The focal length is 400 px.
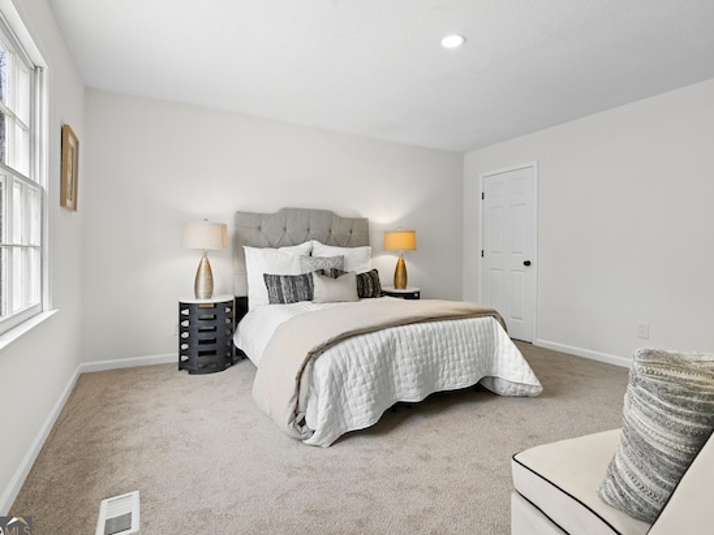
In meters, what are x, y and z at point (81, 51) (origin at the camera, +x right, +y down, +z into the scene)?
(-1.90, -1.49, 2.80)

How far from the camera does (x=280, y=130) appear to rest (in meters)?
4.17

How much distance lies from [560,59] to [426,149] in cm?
241

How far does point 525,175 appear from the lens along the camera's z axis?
178 inches

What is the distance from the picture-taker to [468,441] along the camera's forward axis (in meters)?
2.16

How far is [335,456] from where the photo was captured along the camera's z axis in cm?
202

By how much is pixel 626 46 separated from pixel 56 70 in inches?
141

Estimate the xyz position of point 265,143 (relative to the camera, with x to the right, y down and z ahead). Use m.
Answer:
(-0.93, -1.26, 4.09)

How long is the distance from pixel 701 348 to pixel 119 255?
4877 millimetres

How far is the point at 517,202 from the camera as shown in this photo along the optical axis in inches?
182

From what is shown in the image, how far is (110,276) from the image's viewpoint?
3.50m

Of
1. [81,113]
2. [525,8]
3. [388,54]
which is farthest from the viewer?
[81,113]

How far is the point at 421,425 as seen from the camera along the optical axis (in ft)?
7.81

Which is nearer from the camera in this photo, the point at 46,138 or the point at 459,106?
the point at 46,138

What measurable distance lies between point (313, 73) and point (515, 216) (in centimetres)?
288

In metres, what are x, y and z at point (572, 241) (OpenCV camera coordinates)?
(2.22, -0.27, 4.05)

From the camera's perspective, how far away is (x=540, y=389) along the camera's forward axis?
2.75m

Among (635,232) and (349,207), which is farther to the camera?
(349,207)

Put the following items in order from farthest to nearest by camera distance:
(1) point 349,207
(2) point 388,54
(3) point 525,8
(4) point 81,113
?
(1) point 349,207
(4) point 81,113
(2) point 388,54
(3) point 525,8

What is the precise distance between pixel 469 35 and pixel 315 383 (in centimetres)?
229

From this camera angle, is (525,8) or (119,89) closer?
(525,8)

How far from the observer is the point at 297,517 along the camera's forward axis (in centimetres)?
156

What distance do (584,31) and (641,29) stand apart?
0.33 metres
